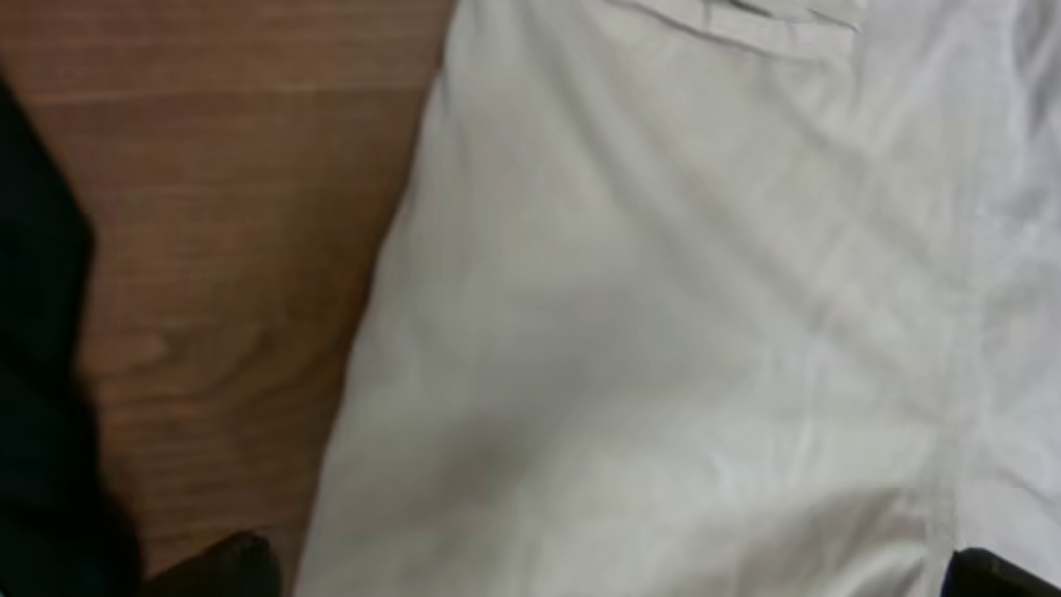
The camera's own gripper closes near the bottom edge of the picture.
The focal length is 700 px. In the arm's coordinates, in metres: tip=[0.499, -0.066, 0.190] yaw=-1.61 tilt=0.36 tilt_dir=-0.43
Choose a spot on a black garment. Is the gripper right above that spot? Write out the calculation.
Black garment: pixel (20, 503)
Spot straight below the gripper: (545, 351)
Offset right in the image ≈ -0.183 m
Offset up in the image ≈ -0.046 m
Image right, in the arm's axes = (cos(yaw), sin(yaw)) = (cos(-1.61), sin(-1.61)) = (-0.039, -0.999)
Image up, in the arm's axes = (-sin(yaw), cos(yaw)) = (0.999, -0.039)
Move = offset right × image right + offset up × image up = -0.183 × (-0.039, -0.999) + (-0.046) × (0.999, -0.039) = (-0.039, 0.185) m
New position = tip + move = (0.499, -0.066) + (-0.039, 0.185) = (0.460, 0.119) m
Length of the move = √((-0.039)² + 0.185²) = 0.189 m
Lined up (within 0.02 m)? 0.189 ≥ 0.02, so no
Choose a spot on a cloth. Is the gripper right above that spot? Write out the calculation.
Cloth: pixel (833, 304)
Spot straight below the gripper: (545, 351)
Offset right in the image ≈ 0.123 m
Offset up in the image ≈ 0.019 m
Image right, in the arm's axes = (cos(yaw), sin(yaw)) = (cos(-1.61), sin(-1.61)) = (-0.039, -0.999)
Image up, in the arm's axes = (-sin(yaw), cos(yaw)) = (0.999, -0.039)
Move = offset right × image right + offset up × image up = 0.123 × (-0.039, -0.999) + 0.019 × (0.999, -0.039) = (0.014, -0.124) m
New position = tip + move = (0.499, -0.066) + (0.014, -0.124) = (0.513, -0.190) m
Length of the move = √(0.014² + (-0.124)²) = 0.125 m
Lined up (within 0.02 m)? 0.125 ≥ 0.02, so no
